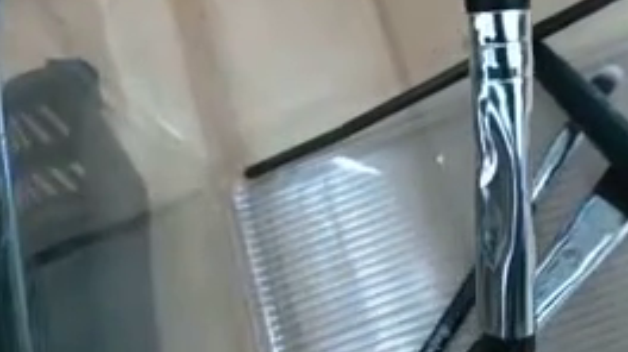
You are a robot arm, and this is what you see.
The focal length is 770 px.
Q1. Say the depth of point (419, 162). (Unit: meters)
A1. about 0.243 m

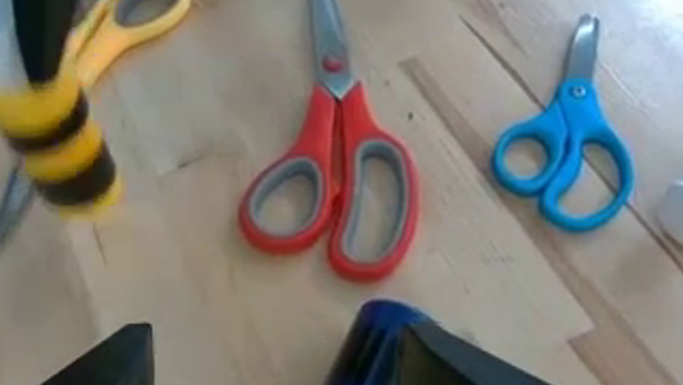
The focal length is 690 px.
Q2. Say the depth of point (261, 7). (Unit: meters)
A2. about 0.376 m

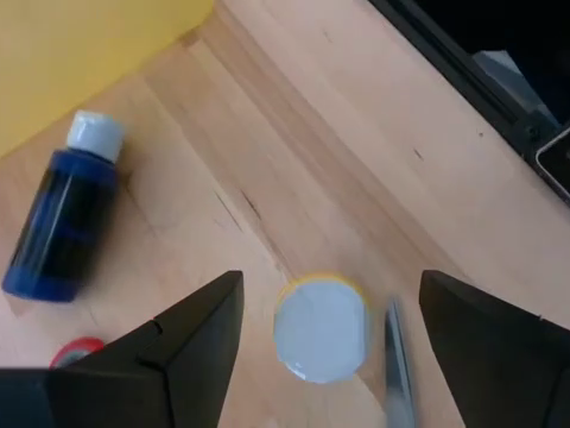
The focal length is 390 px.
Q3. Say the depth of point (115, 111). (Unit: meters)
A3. about 0.238 m

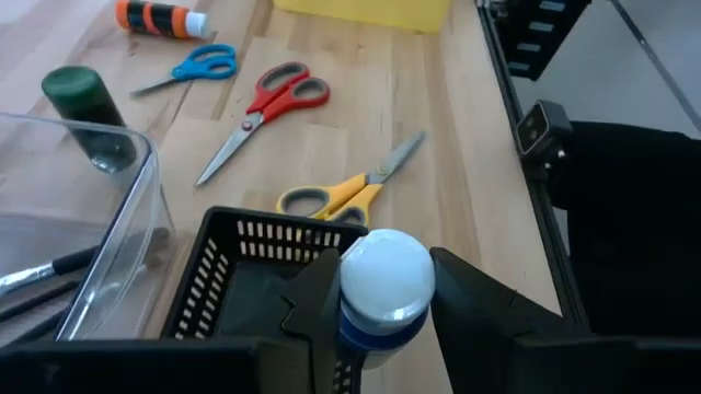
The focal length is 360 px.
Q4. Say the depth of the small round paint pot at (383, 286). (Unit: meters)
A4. about 0.092 m

